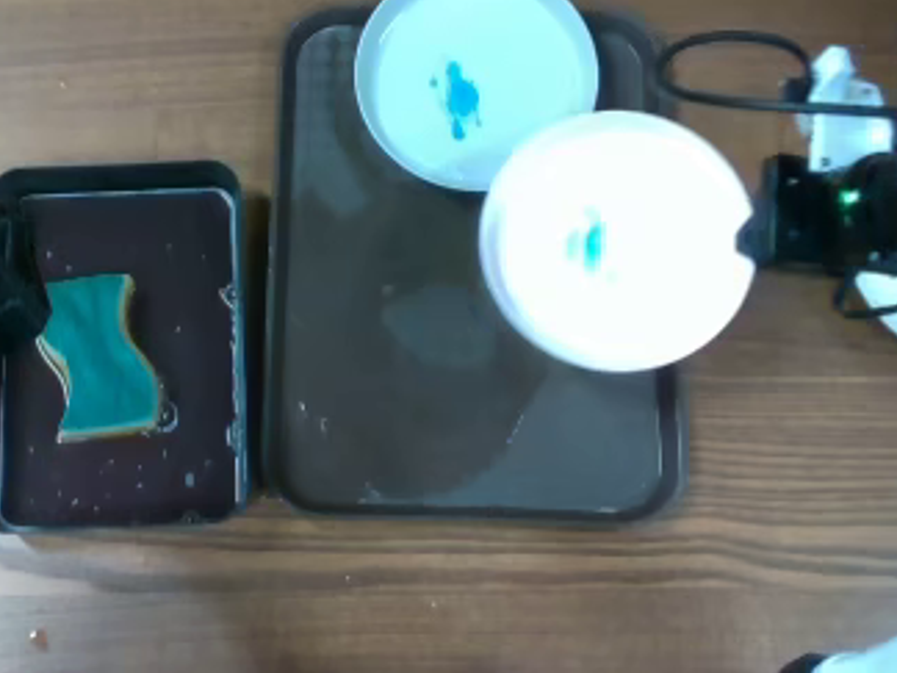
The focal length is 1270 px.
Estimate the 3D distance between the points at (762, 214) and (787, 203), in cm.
7.0
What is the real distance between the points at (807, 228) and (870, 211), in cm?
4.6
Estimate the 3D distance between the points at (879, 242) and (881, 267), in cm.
6.0
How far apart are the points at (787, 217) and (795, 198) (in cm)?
1.4
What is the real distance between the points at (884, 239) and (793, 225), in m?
0.056
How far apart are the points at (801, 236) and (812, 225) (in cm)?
0.9
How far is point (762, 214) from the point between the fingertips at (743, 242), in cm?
4.0
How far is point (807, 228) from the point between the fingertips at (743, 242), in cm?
10.3
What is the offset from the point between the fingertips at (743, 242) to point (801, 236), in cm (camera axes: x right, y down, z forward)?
0.1, 0.1, -10.5
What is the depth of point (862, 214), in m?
0.723
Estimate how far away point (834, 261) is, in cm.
76.8
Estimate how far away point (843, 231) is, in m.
0.741
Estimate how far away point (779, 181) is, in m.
0.761
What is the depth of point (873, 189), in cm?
71.6
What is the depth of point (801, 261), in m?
0.759
